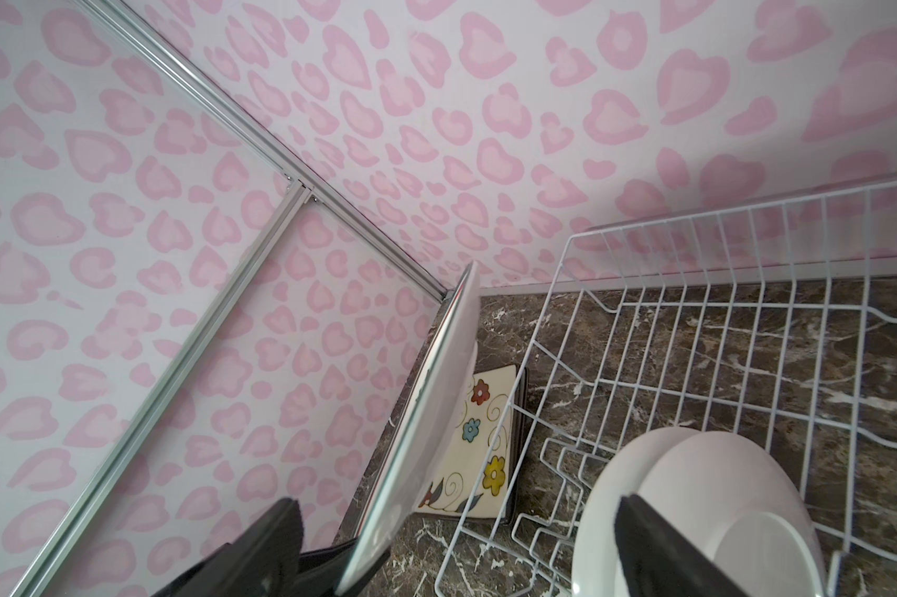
### How far in front of the end effector tip, along its axis, is the round plate near (596, 561)?
About 3.1 inches.

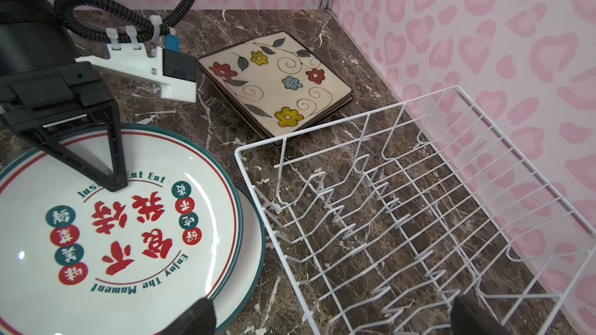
### How far in front of the end effector tip, along its axis, is the flowered square plate near (270, 75)?
About 16.8 inches.

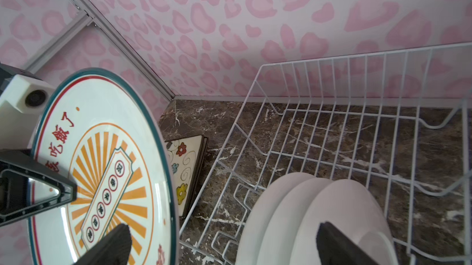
### How far in front of the end effector tip, along its axis, is the rack near (335, 125)?
About 12.0 inches.

